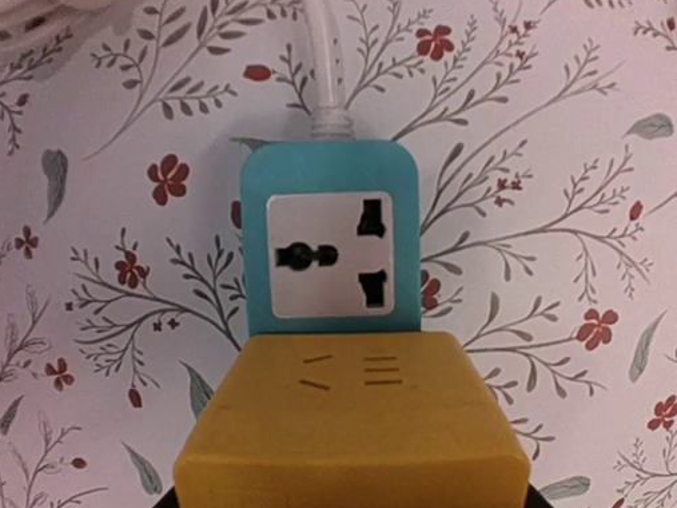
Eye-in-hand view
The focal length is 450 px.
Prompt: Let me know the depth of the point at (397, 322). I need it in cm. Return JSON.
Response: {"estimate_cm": 12.3}

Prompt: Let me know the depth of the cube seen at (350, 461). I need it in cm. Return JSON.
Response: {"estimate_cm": 6.4}

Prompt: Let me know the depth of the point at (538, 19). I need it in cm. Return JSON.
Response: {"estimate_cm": 14.3}

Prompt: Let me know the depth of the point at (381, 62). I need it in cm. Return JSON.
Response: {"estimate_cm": 14.6}

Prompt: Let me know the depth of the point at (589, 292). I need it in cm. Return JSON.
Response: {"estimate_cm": 15.4}

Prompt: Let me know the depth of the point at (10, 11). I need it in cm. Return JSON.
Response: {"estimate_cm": 14.3}

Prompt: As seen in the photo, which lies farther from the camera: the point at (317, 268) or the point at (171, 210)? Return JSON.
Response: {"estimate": "point at (171, 210)"}

